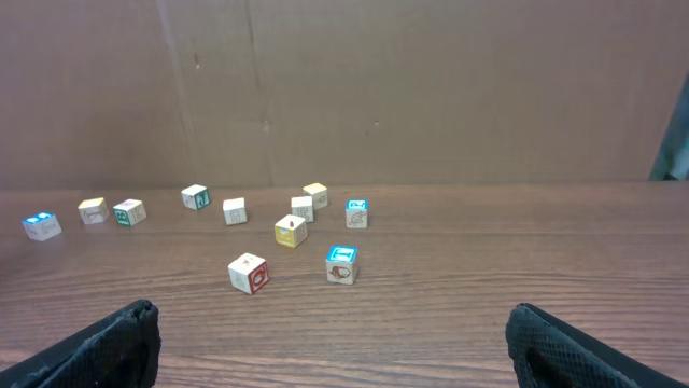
What's the horizontal offset of the wooden cube located at (248, 269) from the tool tip in this view, in cm?
Answer:
Left by 10.2cm.
Still short of the wooden cube located at (248, 269) after the jaws advance 56cm straight ahead? Reply YES or NO.
Answer:
NO.
Please estimate the fingertips' distance from the bee cube located at (340, 260). Use cm.
Answer:
Approx. 29.2cm.
